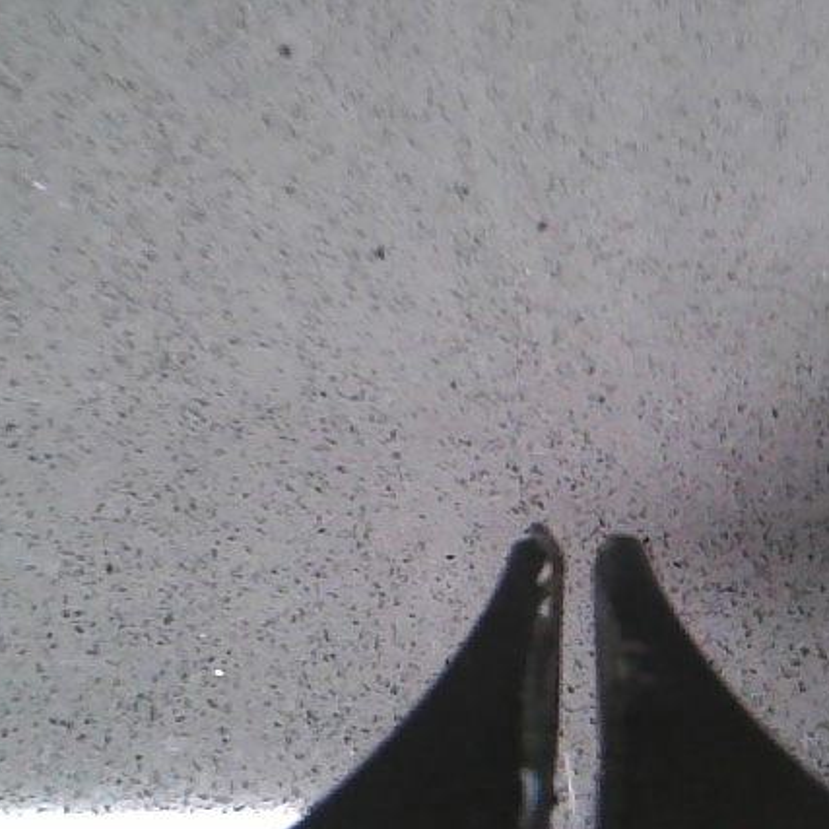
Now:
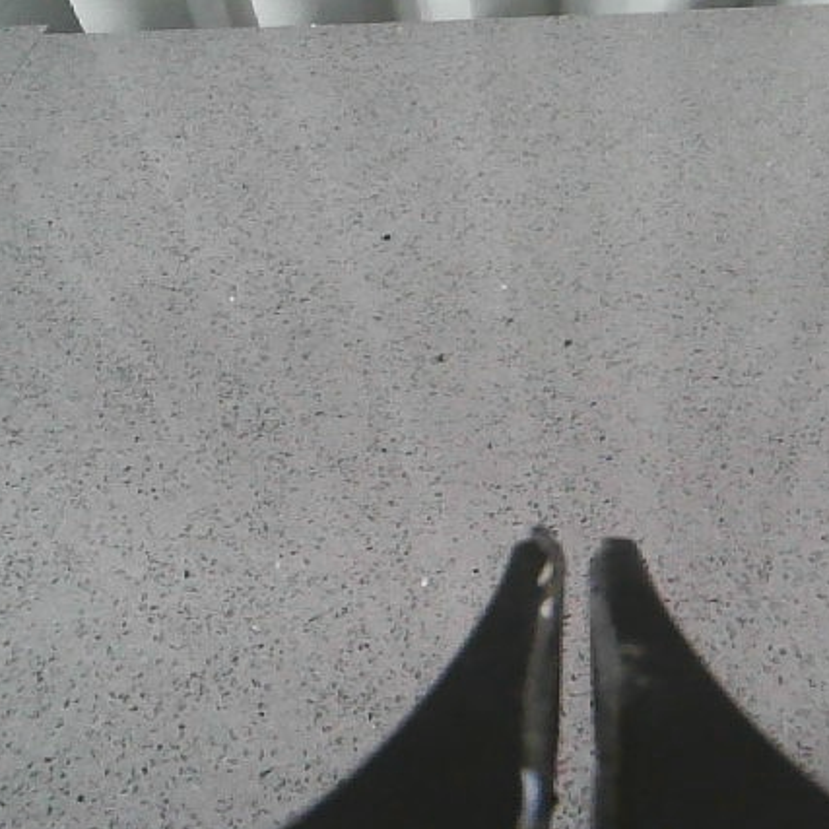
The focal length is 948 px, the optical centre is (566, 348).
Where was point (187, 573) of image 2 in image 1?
[110, 568]
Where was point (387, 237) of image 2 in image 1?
[289, 53]
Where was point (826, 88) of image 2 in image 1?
out of view
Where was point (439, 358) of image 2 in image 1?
[378, 252]
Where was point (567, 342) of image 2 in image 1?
[542, 225]
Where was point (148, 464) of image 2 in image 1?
[34, 420]
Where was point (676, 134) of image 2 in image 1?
out of view
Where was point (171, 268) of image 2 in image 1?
[6, 112]
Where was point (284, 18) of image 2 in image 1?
out of view
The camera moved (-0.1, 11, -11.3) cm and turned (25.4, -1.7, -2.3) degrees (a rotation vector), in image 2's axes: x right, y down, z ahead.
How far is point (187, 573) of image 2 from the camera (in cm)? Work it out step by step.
Match in image 1: (110, 568)
Lens distortion: small
Without the rotation = (110, 568) rotated by (-25.4, 1.7, 2.3) degrees = (23, 1067)
Parallax in y = 1067 - 573 = 494 px
Pixels from centre = 1067 - 348 = 719 px
Depth = (focal length · move down - pixels from centre · move ahead) / parallax = (948 · 11 - 719 · (-11.3)) / 494 = (10428 - (-8124.7)) / 494 = 18552.7 / 494 = 37.6 cm
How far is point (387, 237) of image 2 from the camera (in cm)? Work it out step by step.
Match in image 1: (289, 53)
Lens distortion: small
Without the rotation = (289, 53) rotated by (-25.4, 1.7, 2.3) degrees = (333, 474)
Parallax in y = 474 - 237 = 237 px
Pixels from centre = 474 - 348 = 126 px
Depth = (focal length · move down - pixels from centre · move ahead) / parallax = (948 · 11 - 126 · (-11.3)) / 237 = (10428 - (-1423.8)) / 237 = 11851.8 / 237 = 50.0 cm
